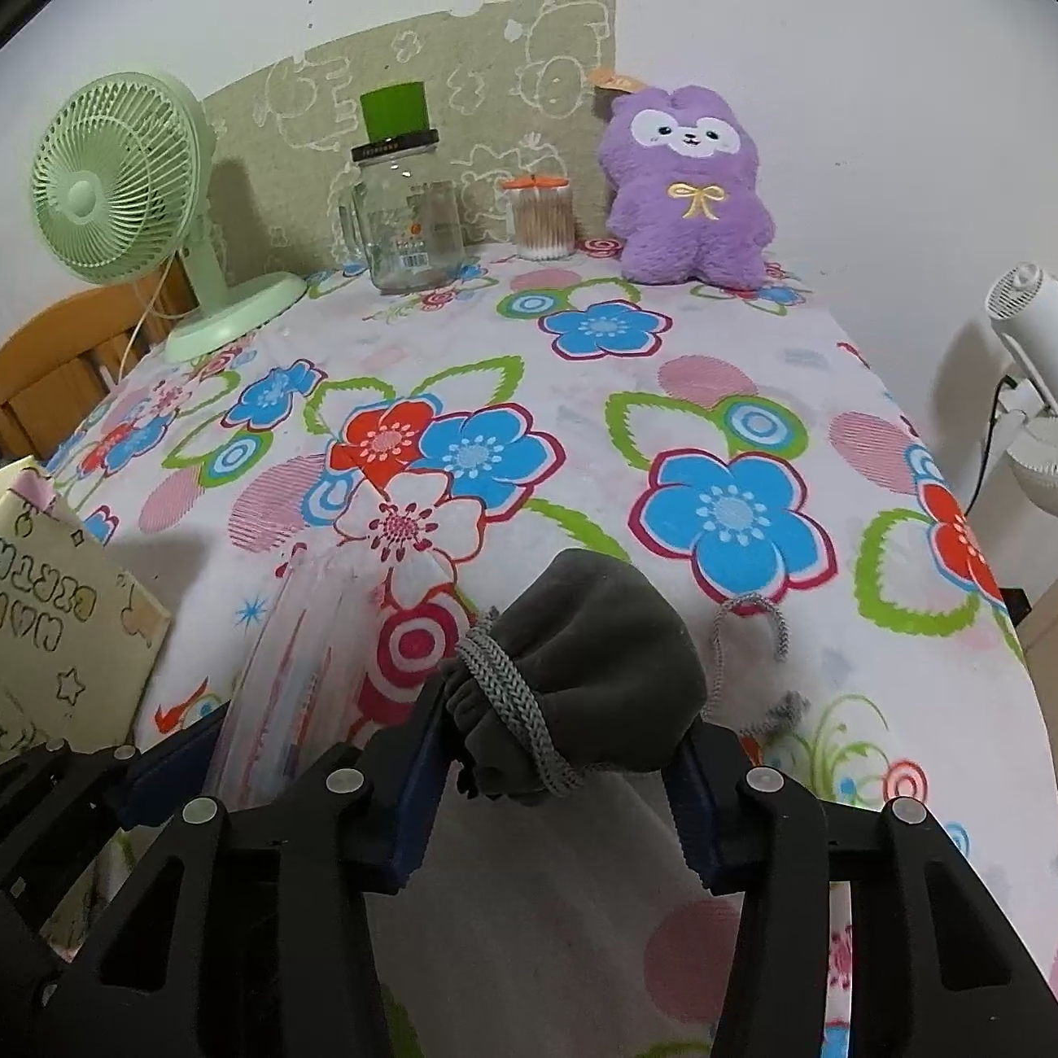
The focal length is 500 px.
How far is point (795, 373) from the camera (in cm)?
25.2
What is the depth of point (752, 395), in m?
0.236
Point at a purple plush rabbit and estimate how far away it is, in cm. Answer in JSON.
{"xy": [677, 159], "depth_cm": 28.6}
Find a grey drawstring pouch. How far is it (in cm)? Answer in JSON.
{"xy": [600, 652], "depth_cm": 9.8}
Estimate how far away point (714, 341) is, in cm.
27.6
